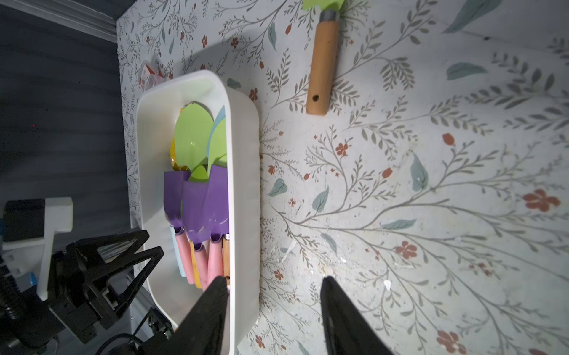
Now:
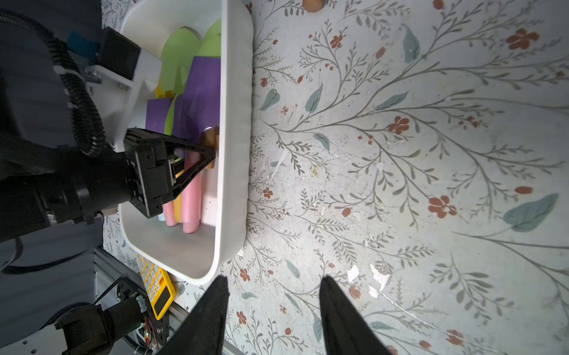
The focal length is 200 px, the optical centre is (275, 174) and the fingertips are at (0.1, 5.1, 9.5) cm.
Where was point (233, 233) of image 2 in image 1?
[247, 315]
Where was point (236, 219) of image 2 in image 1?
[249, 304]
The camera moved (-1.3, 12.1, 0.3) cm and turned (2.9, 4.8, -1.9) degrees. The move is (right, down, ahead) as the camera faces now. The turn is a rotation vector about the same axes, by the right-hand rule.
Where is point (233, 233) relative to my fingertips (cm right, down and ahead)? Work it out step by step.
Match in image 1: (247, 315)
Lens distortion: small
With the camera's turn undone = (247, 315) rotated by (-2.9, -4.8, 1.9) degrees = (223, 332)
Disparity in y = 332 − 233 = 99 px
Pixels from centre = 332 − 174 = 158 px
Depth = (focal length × move down − pixels from centre × move ahead) / disparity = (200 × 12.1 − 158 × 0.3) / 99 = (2420 − 47.4) / 99 = 2372.6 / 99 = 24.0 cm
Right of the camera ≈ -5.0 cm
Down from the camera ≈ 6.6 cm
From the fingertips = (right, down, depth) − fingertips = (-5.0, 6.6, 24.0) − (0.1, 5.1, 9.5) = (-5.1, 1.5, 14.5) cm
Between the fingers? no
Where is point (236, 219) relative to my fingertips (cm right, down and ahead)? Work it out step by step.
Match in image 1: (249, 304)
Lens distortion: small
With the camera's turn undone = (249, 304) rotated by (-2.9, -4.8, 1.9) degrees = (226, 320)
Disparity in y = 320 − 219 = 101 px
Pixels from centre = 320 − 174 = 146 px
Depth = (focal length × move down − pixels from centre × move ahead) / disparity = (200 × 12.1 − 146 × 0.3) / 101 = (2420 − 43.8) / 101 = 2376.2 / 101 = 23.5 cm
Right of the camera ≈ -4.6 cm
Down from the camera ≈ 5.0 cm
From the fingertips = (right, down, depth) − fingertips = (-4.6, 5.0, 23.5) − (0.1, 5.1, 9.5) = (-4.7, -0.1, 14.0) cm
Between the fingers? no
